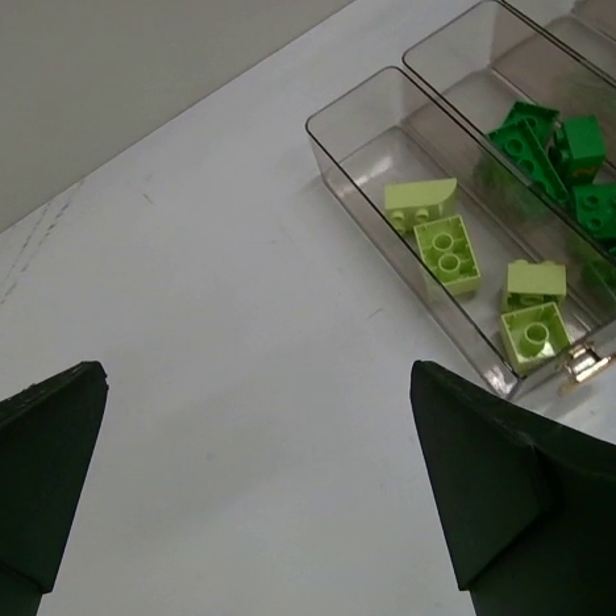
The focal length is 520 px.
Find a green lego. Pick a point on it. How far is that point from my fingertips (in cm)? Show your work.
Where the fingertips would meet: pixel (253, 372), depth ≈ 14.9 cm
Green lego: pixel (444, 242), depth ≈ 34.2 cm
Forward = object depth − fingertip depth = 34.2 − 14.9 = 19.3 cm
Right of the fingertips ≈ 11.9 cm
Down from the fingertips ≈ -6.5 cm
Straight-line distance = √(forward² + right² + down²) = √(19.3² + 11.9² + (-6.5)²) = 23.6 cm
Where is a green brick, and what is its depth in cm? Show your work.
Position in the image: (535, 283)
Edge pixels: (534, 263), (534, 304)
Size in pixels = 304 − 263 = 41 px
Real size ≈ 2.5 cm
Distance from the camera = focal length × real size ÷ size in pixels = 520 × 2.5 ÷ 41 = 31.7 cm
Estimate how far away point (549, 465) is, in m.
0.076
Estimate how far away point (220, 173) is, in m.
0.439
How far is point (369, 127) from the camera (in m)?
0.392
